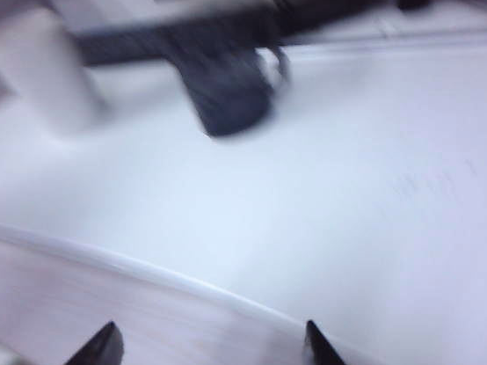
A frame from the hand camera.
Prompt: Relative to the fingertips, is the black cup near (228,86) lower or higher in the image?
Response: higher

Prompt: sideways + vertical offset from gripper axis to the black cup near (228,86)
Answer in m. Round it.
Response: left: 0.02 m, down: 0.03 m

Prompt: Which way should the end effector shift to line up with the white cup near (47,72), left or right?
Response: left

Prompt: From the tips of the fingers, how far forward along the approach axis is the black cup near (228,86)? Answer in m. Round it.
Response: 0.27 m

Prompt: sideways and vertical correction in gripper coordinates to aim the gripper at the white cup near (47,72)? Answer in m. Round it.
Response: left: 0.21 m, down: 0.05 m

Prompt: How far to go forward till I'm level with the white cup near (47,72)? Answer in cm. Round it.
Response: 34 cm

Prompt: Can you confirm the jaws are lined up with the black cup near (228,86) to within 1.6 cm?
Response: no

